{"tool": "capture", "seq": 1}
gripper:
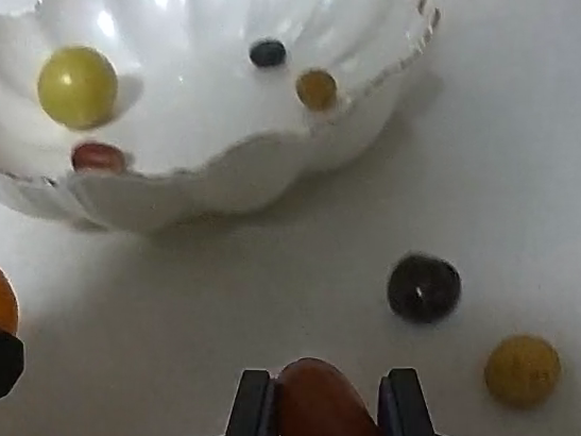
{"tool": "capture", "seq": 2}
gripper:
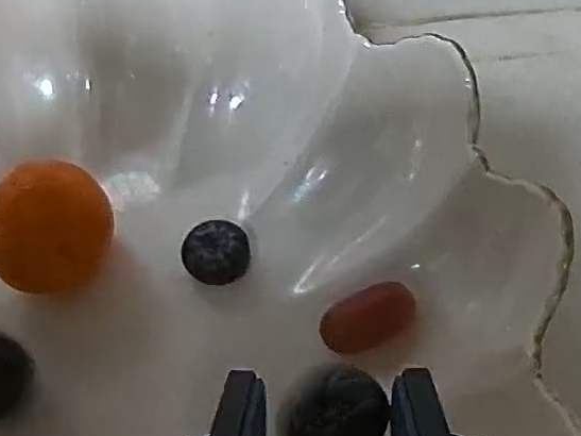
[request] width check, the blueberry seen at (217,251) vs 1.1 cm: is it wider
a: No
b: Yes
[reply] b: Yes
